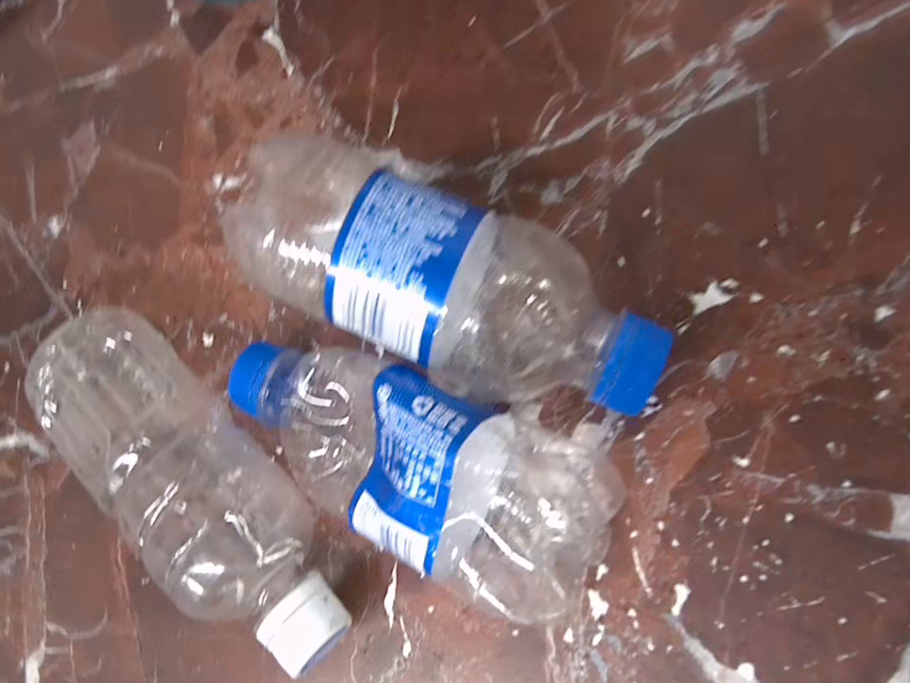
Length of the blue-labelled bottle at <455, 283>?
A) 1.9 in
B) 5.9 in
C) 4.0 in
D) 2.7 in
B
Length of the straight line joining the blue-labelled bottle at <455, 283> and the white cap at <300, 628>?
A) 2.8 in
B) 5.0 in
B
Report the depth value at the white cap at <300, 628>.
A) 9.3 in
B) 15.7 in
A
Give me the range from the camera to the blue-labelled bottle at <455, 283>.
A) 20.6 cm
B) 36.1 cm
A
